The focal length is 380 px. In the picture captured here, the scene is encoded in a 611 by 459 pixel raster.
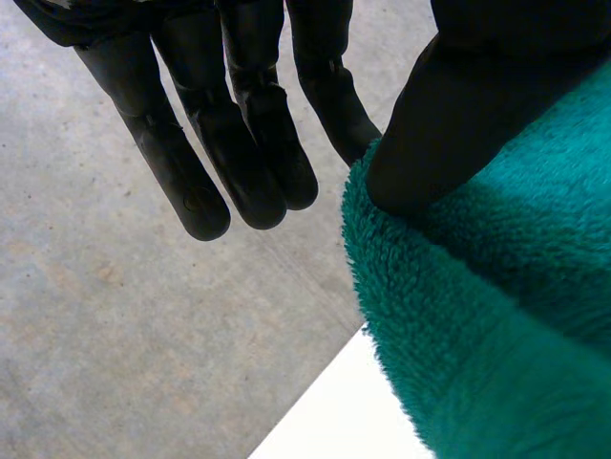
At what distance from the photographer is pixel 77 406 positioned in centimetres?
60.1

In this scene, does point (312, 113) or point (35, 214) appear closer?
point (35, 214)

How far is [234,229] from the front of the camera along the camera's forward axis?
712mm

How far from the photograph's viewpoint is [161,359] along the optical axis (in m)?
0.647

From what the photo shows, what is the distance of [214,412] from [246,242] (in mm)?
310

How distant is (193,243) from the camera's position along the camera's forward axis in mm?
686

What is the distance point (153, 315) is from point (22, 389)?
216 mm

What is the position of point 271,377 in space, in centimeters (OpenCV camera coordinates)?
(-6.5, 27.0, 69.9)

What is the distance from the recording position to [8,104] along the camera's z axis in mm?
625

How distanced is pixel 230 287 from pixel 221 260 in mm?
53

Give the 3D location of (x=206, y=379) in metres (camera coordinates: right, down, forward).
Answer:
(-0.177, 0.261, 0.665)

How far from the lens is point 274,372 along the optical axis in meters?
0.701

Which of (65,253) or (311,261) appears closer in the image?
(65,253)

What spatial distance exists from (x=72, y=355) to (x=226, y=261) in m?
0.292

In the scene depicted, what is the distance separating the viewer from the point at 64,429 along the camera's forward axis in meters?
0.592

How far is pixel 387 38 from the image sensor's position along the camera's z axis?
874 mm

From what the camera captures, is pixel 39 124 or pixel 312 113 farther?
pixel 312 113

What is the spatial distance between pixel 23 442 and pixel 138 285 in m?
0.283

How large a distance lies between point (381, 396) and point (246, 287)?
0.309 m

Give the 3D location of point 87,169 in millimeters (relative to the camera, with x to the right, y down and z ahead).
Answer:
(-381, -110, 648)

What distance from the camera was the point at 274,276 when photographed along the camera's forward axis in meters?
0.724
